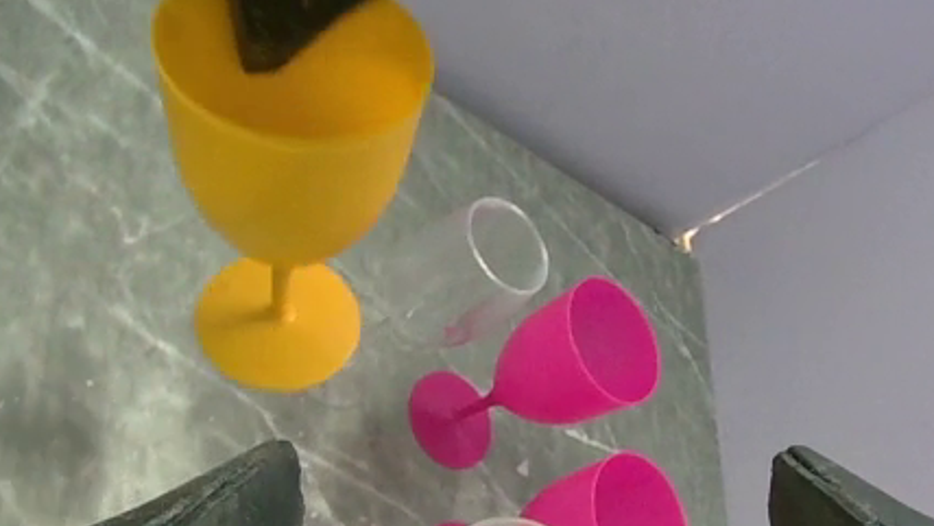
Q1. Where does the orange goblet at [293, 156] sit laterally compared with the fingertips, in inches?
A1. 3.2 in left

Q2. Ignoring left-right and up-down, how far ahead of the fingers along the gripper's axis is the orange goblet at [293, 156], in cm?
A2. around 12.9 cm

